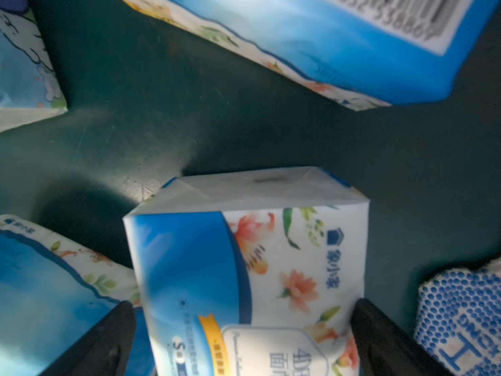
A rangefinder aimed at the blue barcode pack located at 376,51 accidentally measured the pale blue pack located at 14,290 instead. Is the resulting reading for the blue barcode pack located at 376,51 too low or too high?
too high
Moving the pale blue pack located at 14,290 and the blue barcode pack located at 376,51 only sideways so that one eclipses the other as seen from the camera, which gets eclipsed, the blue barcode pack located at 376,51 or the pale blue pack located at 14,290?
the pale blue pack
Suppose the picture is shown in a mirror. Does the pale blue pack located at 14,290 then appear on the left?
no
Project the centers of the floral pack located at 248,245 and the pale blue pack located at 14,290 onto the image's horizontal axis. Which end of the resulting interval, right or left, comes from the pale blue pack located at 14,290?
left
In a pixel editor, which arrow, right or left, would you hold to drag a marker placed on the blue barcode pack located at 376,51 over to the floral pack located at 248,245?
left
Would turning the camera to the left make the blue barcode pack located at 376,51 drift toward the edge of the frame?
yes
